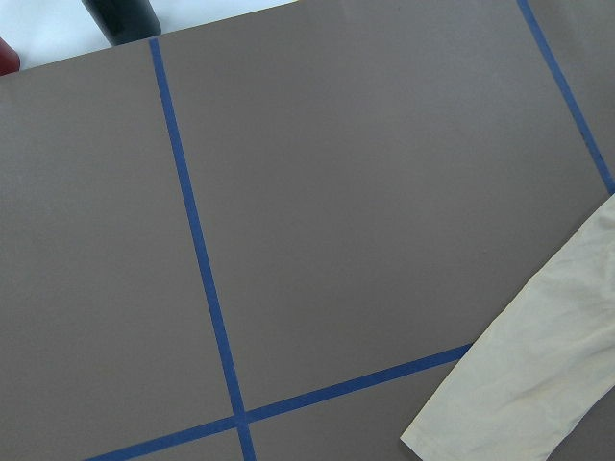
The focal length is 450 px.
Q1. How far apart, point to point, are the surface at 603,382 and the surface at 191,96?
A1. 18.5 in

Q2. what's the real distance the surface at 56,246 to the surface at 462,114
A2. 16.5 in

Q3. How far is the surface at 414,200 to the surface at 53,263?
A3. 13.7 in

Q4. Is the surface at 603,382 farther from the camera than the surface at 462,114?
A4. no

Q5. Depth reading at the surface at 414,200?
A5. 17.1 in

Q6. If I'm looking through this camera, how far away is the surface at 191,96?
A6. 18.1 in

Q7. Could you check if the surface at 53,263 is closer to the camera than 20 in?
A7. yes

